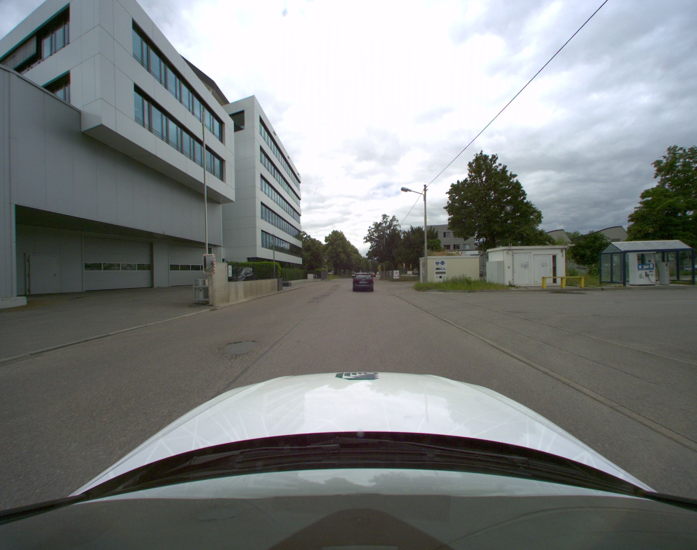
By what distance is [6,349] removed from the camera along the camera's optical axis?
525 centimetres

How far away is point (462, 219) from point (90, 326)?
29.5 m

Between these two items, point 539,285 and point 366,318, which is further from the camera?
point 539,285

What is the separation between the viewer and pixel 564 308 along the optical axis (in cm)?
957

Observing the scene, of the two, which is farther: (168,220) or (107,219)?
(168,220)

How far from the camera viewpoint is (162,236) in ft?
68.9

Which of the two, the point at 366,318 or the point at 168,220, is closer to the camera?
the point at 366,318

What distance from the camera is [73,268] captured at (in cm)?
1609

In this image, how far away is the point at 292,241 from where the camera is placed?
48.5 m

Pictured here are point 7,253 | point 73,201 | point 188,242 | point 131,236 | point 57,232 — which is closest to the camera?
point 7,253

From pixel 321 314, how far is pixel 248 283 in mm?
8393

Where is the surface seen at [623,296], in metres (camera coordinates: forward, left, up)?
(13.89, -14.39, -1.20)

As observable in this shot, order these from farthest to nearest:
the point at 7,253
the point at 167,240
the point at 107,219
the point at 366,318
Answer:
1. the point at 167,240
2. the point at 107,219
3. the point at 7,253
4. the point at 366,318

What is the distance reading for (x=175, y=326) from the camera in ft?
24.9

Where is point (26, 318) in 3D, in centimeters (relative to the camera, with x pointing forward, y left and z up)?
(818, 1026, -141)

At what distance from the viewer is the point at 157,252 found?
20633mm

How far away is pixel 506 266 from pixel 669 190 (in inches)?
1086

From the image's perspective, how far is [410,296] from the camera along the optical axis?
54.4 feet

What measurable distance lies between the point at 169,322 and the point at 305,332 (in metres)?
4.84

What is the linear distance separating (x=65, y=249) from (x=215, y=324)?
15709 mm

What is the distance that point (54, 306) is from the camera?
10357mm

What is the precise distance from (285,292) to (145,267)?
1149 cm

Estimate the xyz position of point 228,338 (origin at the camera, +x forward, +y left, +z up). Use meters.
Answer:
(6.26, 2.99, -1.55)
